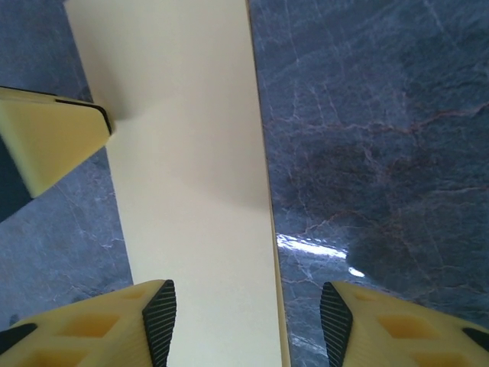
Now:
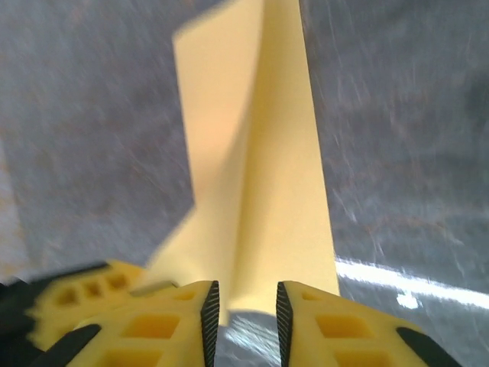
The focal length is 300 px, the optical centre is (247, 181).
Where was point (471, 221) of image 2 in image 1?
[464, 304]
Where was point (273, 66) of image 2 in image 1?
[204, 58]
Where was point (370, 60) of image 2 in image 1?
[341, 65]
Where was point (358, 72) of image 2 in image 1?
[323, 80]
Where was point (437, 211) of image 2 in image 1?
[419, 284]
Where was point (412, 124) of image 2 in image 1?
[395, 166]
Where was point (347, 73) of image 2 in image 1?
[307, 80]
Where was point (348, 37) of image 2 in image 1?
[310, 24]
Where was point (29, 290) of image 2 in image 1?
moved
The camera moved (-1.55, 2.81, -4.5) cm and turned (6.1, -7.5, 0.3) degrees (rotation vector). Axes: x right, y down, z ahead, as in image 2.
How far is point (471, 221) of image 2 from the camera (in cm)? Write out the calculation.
In image 1: (464, 304)
Lens distortion: small
With the camera's turn undone = (464, 304) rotated by (-6.1, 7.5, -0.3) degrees = (547, 359)
Parallax in y = 359 - 221 = 138 px
Pixels from centre = 359 - 181 = 178 px
Depth = (focal length · move down - pixels from centre · move ahead) / parallax = (300 · 2.81 - 178 · (-4.5)) / 138 = (843 - (-801)) / 138 = 1644 / 138 = 11.9 cm
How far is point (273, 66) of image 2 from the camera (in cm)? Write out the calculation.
In image 1: (204, 58)
Lens distortion: small
With the camera's turn undone = (204, 58) rotated by (-6.1, 7.5, -0.3) degrees = (244, 95)
Parallax in x = 244 - 273 = -29 px
Pixels from centre = 244 - 247 = -3 px
Depth = (focal length · move right - pixels from centre · move ahead) / parallax = (300 · (-1.55) - (-3) · (-4.5)) / (-29) = (-465 - 13.5) / (-29) = -478.5 / (-29) = 16.5 cm
